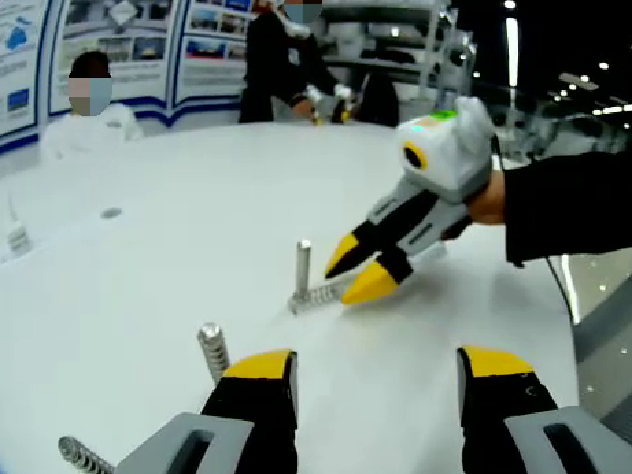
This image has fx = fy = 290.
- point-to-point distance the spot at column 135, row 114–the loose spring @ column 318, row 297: 2.11 meters
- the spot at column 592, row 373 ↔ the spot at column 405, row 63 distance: 2.35 meters
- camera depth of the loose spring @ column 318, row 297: 0.26 meters
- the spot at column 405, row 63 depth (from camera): 1.92 meters
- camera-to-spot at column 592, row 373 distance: 0.16 meters
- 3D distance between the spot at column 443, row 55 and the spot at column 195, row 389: 2.96 meters
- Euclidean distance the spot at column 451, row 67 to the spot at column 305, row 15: 2.20 meters
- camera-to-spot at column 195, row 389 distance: 0.17 meters
